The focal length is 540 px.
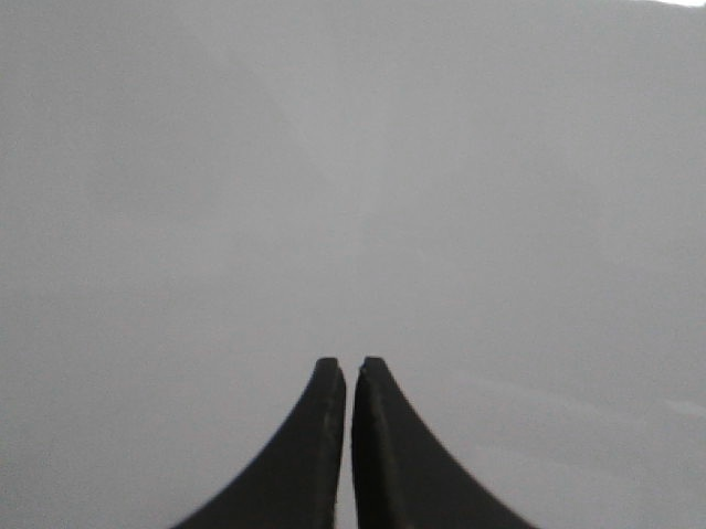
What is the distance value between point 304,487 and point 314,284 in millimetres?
210

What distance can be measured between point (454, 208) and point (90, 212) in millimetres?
189

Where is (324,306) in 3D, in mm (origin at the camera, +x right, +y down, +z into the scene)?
(-15, 21, 276)

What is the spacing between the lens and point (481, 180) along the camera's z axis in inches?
10.60

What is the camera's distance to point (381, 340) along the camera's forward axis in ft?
0.904

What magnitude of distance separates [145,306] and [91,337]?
0.106 ft

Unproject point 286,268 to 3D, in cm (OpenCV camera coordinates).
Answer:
(-3.4, 0.2, 27.9)

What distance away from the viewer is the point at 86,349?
286 mm

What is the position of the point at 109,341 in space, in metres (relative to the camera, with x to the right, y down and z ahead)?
(-0.126, 0.040, 0.286)

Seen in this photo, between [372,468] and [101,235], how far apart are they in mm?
247

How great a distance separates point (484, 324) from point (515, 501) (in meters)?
0.089

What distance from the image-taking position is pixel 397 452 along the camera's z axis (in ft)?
0.259

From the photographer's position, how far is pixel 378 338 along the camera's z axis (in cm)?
27.5

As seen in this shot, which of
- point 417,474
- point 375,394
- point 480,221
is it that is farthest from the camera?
point 480,221

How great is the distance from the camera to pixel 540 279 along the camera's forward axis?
0.875 ft

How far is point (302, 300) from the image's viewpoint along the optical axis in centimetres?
27.9

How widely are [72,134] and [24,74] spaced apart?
1.72 inches

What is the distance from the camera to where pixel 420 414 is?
0.281 m

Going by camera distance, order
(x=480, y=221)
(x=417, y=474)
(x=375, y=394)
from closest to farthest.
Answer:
(x=417, y=474)
(x=375, y=394)
(x=480, y=221)

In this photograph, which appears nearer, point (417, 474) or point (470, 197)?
point (417, 474)

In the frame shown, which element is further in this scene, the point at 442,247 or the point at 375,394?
the point at 442,247

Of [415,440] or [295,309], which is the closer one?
[415,440]

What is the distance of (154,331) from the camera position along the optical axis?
28.4 cm
